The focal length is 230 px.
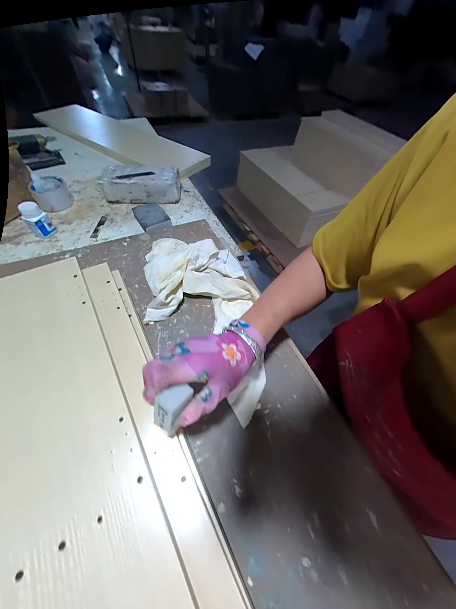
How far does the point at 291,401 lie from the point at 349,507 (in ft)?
0.428

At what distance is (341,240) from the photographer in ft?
0.908

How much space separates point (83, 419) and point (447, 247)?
38.5 centimetres

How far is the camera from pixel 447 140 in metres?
0.157

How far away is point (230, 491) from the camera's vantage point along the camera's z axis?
278 mm

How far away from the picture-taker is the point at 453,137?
15.5 cm

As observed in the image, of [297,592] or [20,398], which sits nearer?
[297,592]

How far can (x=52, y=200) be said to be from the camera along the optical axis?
0.605 m

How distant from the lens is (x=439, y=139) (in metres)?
0.163

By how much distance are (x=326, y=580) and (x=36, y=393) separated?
0.386 metres

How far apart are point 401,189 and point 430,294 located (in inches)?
3.62

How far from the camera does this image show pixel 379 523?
0.267 metres

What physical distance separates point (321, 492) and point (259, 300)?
256mm

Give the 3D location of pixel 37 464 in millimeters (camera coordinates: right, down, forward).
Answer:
(-201, 169, 239)

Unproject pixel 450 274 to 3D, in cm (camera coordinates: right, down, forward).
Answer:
(16.4, -2.2, 16.7)

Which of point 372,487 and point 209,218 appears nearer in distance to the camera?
point 372,487

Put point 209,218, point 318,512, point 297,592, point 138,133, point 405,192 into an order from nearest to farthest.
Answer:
point 405,192 → point 297,592 → point 318,512 → point 209,218 → point 138,133

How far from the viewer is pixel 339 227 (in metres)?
0.287

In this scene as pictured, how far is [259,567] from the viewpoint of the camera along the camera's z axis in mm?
242

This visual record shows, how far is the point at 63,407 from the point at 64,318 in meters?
0.131

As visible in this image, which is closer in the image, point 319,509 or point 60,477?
point 60,477

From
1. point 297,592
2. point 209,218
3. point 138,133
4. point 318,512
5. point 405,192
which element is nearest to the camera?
point 405,192

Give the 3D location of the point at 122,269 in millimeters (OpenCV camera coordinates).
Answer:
(-229, -75, 492)
